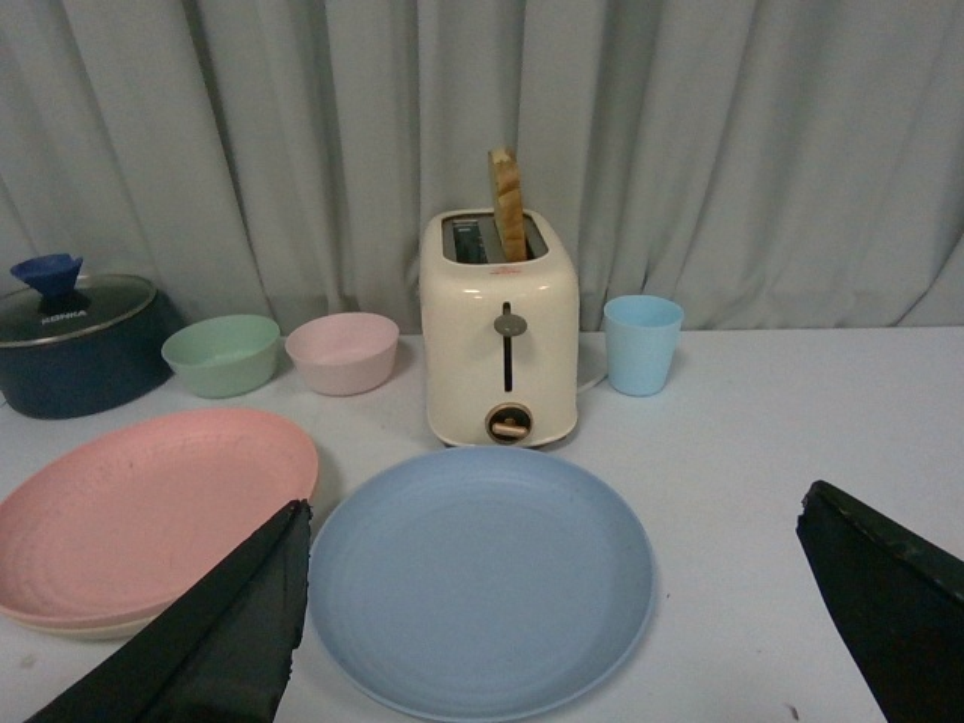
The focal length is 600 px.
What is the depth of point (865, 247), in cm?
64.9
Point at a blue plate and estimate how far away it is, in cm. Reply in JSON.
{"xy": [479, 580], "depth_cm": 40.5}
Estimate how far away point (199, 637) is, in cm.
7.2
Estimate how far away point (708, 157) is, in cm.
58.5
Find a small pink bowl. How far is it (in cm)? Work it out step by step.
Position in the image: (347, 369)
Edges: (288, 353), (395, 353)
Apparent size = 395 - 288 = 107 px
True size: about 11.3 cm
Depth = focal length * true size / apparent size = 600 * 11.3 / 107 = 63.4 cm
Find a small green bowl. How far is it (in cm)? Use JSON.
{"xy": [243, 342], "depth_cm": 68.2}
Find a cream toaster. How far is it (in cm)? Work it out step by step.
Position in the image: (500, 320)
Edges: (422, 328), (577, 328)
Apparent size = 577 - 422 = 155 px
True size: about 12.6 cm
Depth = focal length * true size / apparent size = 600 * 12.6 / 155 = 48.8 cm
